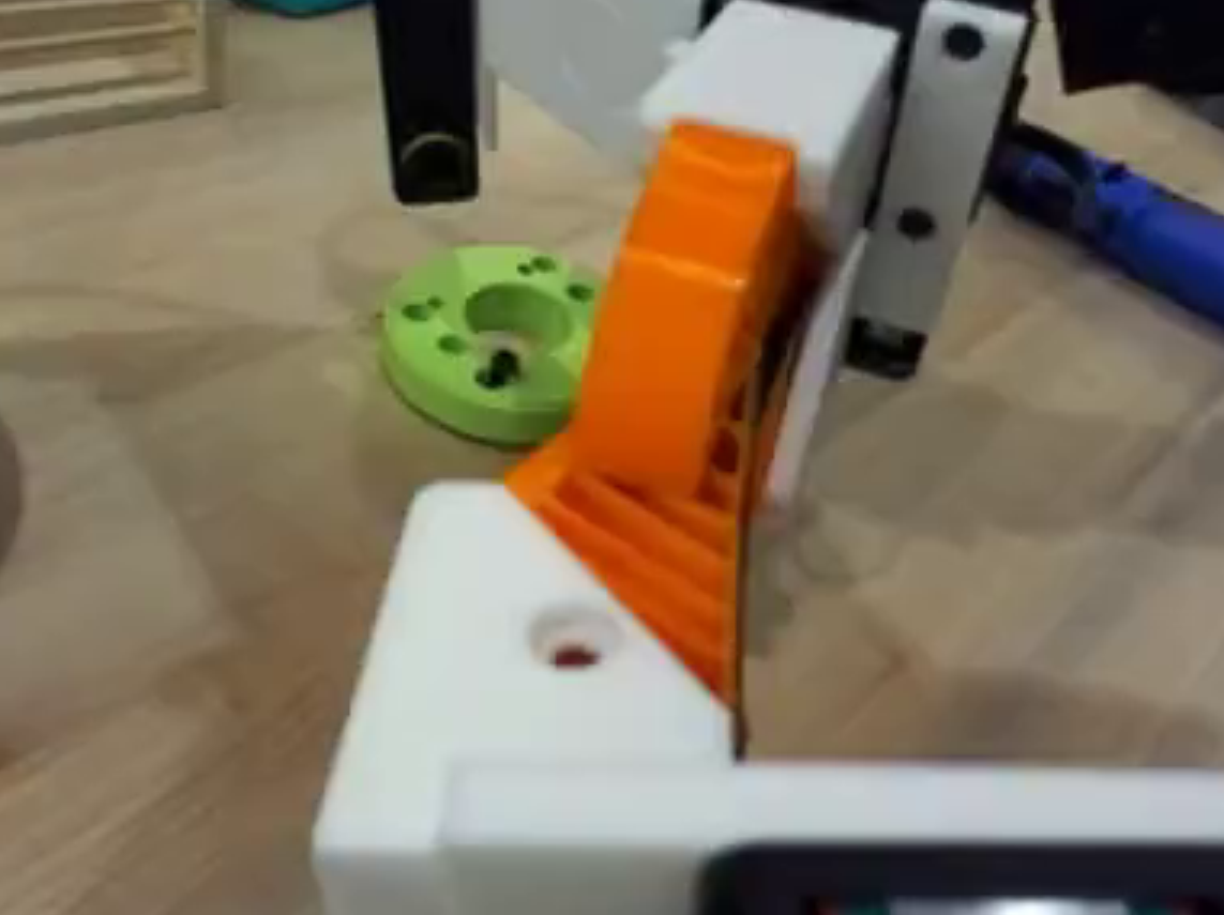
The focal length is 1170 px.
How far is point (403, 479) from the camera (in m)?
0.359
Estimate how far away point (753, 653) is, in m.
0.346
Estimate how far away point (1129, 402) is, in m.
0.504
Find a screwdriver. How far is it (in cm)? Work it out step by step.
Pixel: (1203, 261)
Opposite edges: (1154, 290), (1200, 205)
Apparent span = √((1200 - 1154)² + (290 - 205)²) = 97 px
Physical span ≈ 4.6 cm
Distance from the camera = focal length · physical span / apparent span = 1170 · 4.6 / 97 = 55.5 cm
